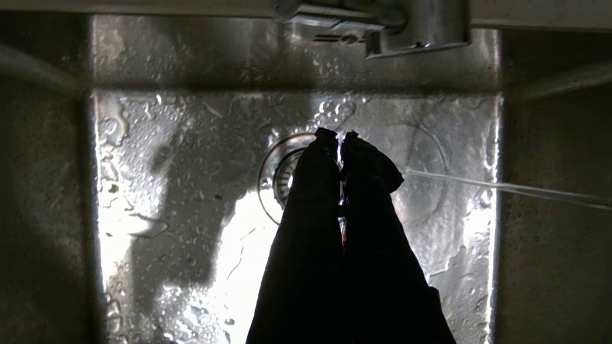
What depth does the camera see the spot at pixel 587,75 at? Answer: 34.9 cm, roughly.
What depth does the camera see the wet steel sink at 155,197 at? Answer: 41.8 cm, roughly.
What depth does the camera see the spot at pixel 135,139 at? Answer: 40.9 cm, roughly.
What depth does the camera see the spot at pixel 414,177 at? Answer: 46.2 cm, roughly.
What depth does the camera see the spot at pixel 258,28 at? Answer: 24.2 cm, roughly.
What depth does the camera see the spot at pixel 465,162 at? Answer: 46.9 cm, roughly.
